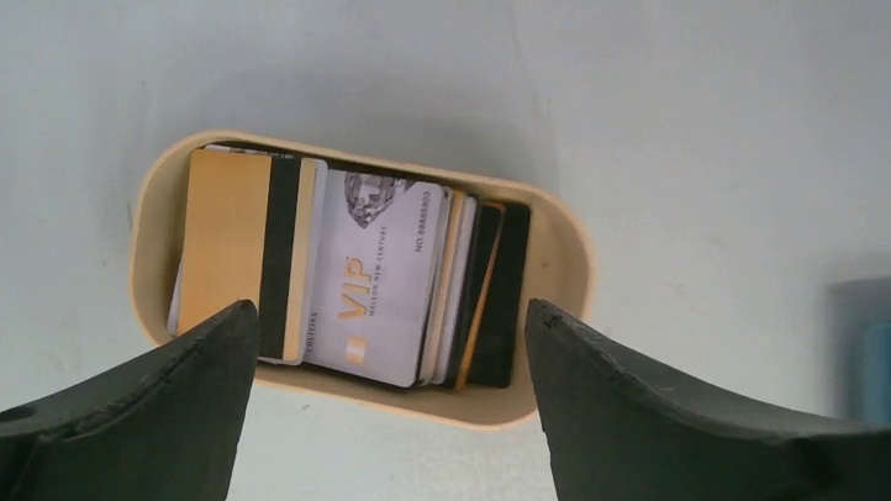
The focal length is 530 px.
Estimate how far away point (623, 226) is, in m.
0.25
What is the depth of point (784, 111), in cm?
23.8
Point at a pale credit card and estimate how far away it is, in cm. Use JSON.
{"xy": [373, 272], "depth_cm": 22.5}
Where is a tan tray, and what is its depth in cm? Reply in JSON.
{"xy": [483, 407], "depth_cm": 22.8}
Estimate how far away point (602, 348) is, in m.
0.10
